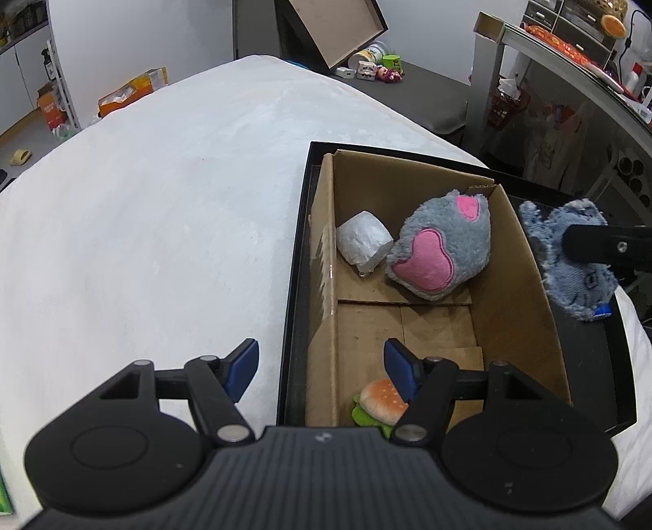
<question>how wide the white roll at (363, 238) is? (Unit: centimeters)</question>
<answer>About 4.3 centimeters</answer>
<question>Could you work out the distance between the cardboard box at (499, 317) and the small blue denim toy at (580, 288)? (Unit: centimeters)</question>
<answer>About 11.4 centimeters</answer>
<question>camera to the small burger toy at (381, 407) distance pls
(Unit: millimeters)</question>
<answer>About 171 millimeters</answer>
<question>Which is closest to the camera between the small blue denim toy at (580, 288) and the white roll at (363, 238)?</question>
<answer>The small blue denim toy</answer>
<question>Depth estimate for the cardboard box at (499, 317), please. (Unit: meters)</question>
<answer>About 0.216 meters</answer>
